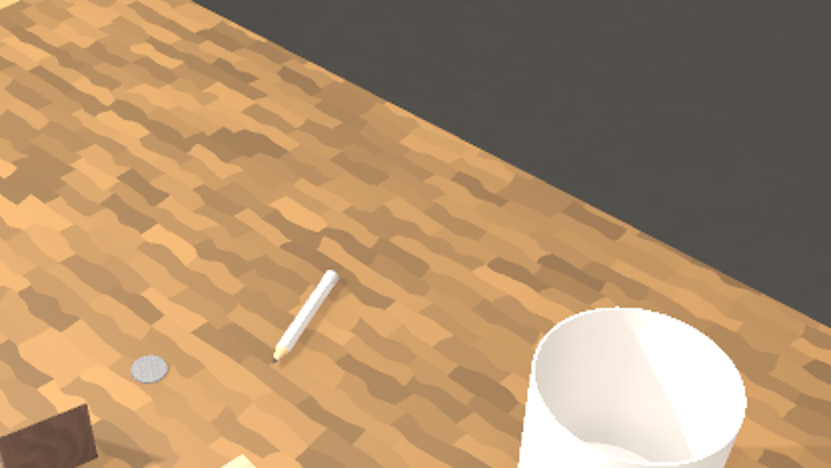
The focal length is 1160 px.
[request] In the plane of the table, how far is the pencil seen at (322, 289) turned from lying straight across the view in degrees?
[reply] 68
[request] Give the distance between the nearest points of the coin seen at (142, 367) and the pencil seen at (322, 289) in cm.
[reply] 7.2
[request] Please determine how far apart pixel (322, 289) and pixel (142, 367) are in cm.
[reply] 14.1
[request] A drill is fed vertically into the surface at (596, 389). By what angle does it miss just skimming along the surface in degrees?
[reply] 2
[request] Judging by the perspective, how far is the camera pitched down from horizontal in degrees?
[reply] 41
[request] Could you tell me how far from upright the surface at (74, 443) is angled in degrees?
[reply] 0
